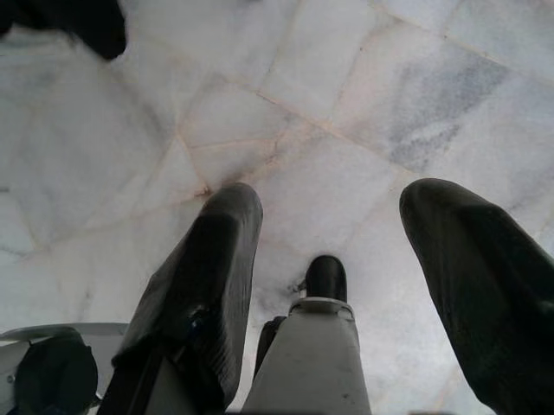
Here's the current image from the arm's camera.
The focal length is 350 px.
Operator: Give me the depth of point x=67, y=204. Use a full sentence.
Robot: From where the picture was taken, point x=67, y=204 is about 694 mm away.
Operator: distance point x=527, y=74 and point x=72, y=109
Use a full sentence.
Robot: From point x=527, y=74 to point x=72, y=109 it is 898 mm.
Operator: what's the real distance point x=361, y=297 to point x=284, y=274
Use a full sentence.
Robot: As the crow flies, point x=361, y=297 to point x=284, y=274 is 145 mm.
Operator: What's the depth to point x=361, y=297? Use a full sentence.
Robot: As far as I can tell, point x=361, y=297 is 622 mm from the camera.
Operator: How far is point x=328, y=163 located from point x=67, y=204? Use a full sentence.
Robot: The direct distance between point x=328, y=163 and point x=67, y=204 works out to 527 mm.
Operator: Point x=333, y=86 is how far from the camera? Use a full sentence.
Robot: In camera coordinates, point x=333, y=86 has a depth of 651 mm.
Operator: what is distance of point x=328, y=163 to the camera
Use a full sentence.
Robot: Seen from the camera, point x=328, y=163 lies at a depth of 644 mm.
